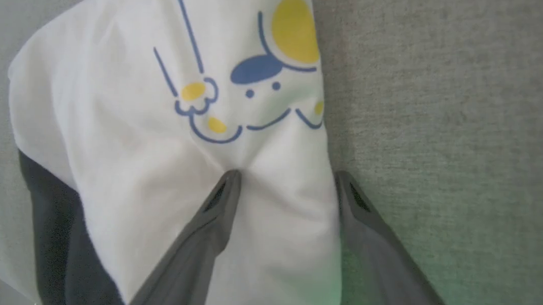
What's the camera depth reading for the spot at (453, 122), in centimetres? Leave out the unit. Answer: 8.1
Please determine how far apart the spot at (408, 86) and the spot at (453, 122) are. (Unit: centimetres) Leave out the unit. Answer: 1.9
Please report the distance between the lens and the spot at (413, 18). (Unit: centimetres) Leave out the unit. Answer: 8.9
